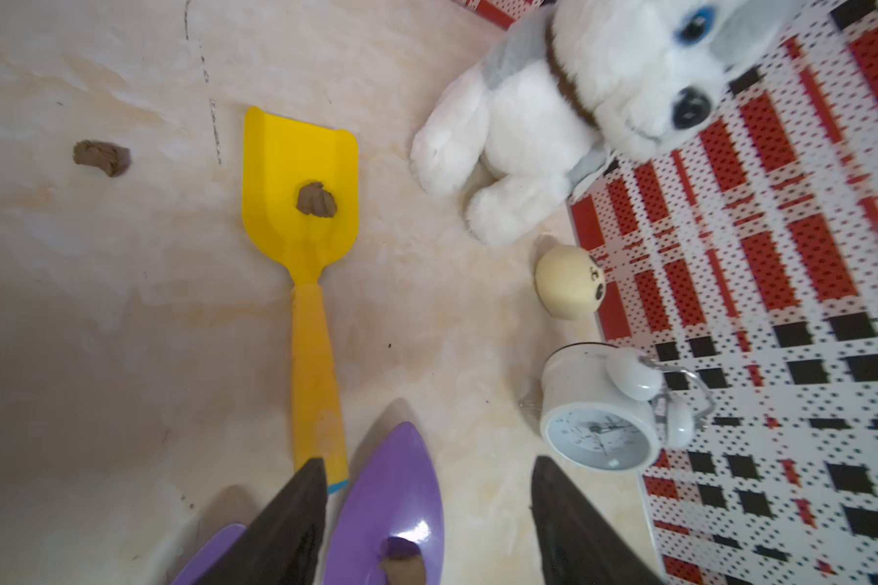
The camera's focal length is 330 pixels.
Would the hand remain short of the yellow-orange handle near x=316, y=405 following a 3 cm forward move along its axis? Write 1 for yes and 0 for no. 1
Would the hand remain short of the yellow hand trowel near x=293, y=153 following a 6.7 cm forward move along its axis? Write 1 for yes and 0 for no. 1
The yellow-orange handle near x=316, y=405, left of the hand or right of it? left
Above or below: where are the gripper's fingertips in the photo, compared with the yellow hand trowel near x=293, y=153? below
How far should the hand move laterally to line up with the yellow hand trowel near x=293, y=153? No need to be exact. left: 3 in
